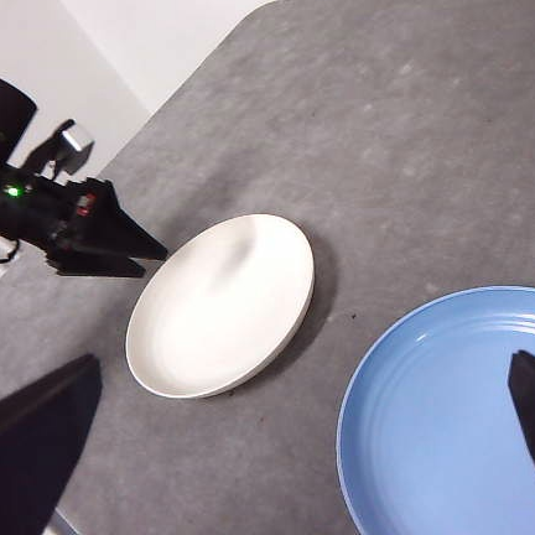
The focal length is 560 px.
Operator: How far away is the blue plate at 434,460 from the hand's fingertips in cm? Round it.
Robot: Around 27 cm
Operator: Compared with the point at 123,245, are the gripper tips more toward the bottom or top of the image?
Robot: Bottom
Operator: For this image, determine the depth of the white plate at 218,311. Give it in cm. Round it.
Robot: Around 54 cm
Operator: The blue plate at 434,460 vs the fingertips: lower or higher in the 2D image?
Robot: Lower
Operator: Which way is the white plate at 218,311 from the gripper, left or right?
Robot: Left
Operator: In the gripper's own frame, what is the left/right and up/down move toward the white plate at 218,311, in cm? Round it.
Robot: 8 cm left, 19 cm down
